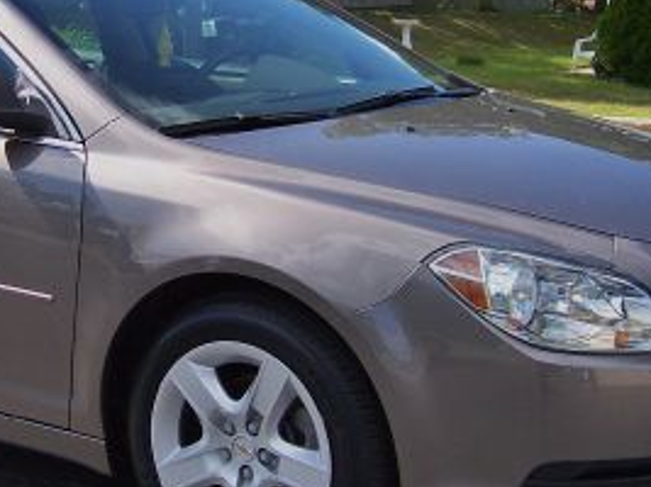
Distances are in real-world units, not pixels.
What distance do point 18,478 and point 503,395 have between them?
5.66 ft

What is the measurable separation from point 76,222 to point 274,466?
0.77m

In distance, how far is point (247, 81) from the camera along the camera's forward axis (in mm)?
4304

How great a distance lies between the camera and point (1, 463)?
4537 millimetres

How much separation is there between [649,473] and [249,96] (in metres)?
1.50

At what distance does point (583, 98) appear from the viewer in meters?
17.8

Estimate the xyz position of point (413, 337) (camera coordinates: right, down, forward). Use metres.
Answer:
(0.19, 0.20, 3.34)

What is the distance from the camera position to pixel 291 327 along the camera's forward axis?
3.50m

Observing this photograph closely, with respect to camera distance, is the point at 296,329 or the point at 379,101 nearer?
the point at 296,329

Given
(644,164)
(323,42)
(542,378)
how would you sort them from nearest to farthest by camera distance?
1. (542,378)
2. (644,164)
3. (323,42)

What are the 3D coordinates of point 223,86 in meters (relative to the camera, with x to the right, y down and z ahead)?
(-0.28, -0.43, 4.20)

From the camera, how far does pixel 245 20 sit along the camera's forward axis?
15.2ft

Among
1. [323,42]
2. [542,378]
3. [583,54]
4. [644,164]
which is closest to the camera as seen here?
[542,378]

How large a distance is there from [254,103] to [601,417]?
1.37 m

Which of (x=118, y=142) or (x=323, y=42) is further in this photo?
(x=323, y=42)

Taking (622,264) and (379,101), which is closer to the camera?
(622,264)

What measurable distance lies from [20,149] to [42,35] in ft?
1.14

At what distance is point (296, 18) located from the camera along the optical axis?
15.8 ft

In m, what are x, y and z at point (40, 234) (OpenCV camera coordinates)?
(-0.71, -0.02, 3.80)

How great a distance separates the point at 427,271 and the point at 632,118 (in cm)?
1186

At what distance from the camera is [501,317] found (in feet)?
10.9

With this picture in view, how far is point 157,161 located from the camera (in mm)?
3725

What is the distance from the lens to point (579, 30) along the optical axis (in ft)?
150
